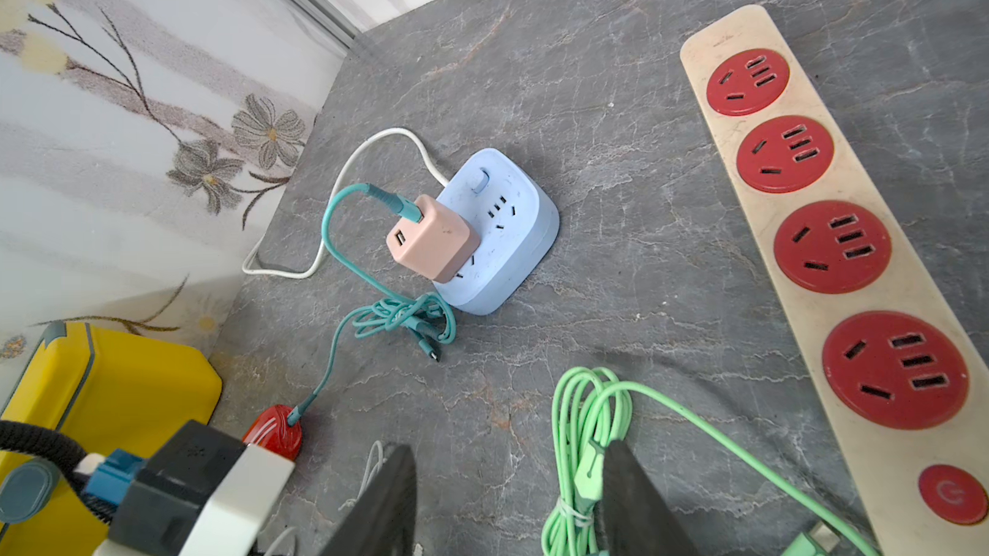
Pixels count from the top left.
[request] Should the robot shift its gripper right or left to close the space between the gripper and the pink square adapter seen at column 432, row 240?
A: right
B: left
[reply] B
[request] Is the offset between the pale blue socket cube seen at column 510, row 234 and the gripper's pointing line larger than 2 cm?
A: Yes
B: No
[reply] A
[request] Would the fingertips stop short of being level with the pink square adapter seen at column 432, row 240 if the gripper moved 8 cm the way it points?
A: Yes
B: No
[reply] A
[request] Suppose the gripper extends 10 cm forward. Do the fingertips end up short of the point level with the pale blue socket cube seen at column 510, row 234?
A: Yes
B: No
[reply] A
